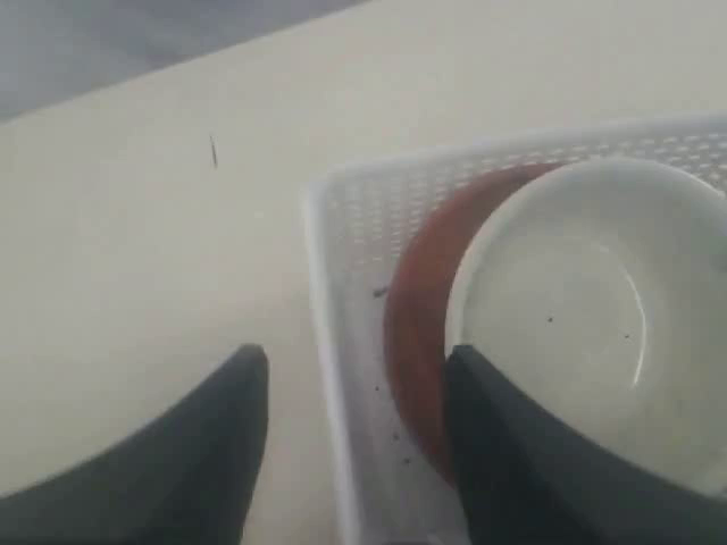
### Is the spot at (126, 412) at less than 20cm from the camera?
no

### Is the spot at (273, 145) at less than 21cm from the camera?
no

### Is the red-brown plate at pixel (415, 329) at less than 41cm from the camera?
yes

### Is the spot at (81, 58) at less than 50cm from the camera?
yes

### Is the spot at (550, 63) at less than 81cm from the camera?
yes

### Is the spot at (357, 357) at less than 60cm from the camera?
yes

